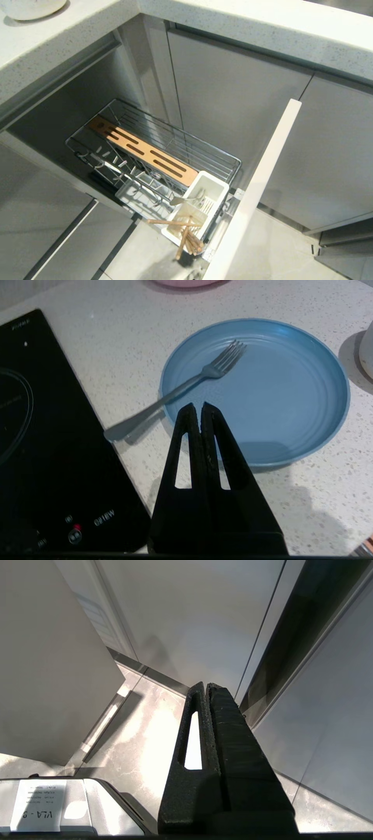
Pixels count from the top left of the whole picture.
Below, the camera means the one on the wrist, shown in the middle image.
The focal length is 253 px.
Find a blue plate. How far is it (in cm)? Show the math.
Location: (274, 408)
Edge pixels: (180, 344), (337, 431)
Apparent size = sqrt((337 - 180)^2 + (431 - 344)^2) = 179 px
Real size: about 19.4 cm
Distance from the camera = focal length * real size / apparent size = 253 * 19.4 / 179 = 27.4 cm
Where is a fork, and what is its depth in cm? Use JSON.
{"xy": [177, 393], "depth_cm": 28.8}
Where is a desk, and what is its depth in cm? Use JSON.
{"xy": [127, 331], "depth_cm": 36.5}
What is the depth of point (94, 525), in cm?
23.6
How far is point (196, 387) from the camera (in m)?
0.299
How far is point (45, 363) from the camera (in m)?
0.348
